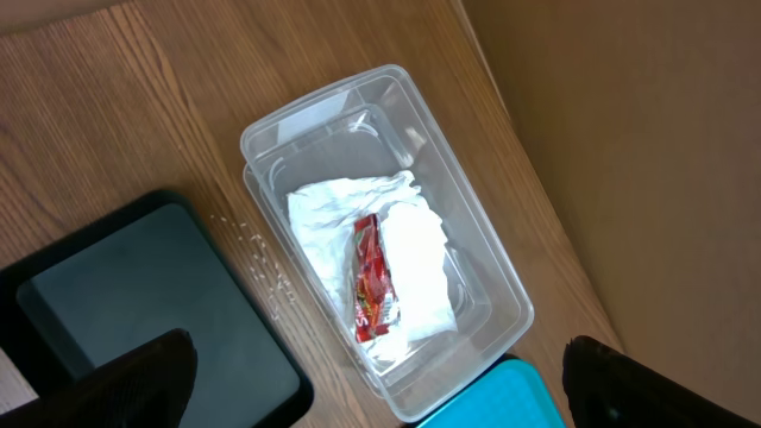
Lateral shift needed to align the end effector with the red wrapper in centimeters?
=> left by 0.7
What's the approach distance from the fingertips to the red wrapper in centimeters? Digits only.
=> 25.8
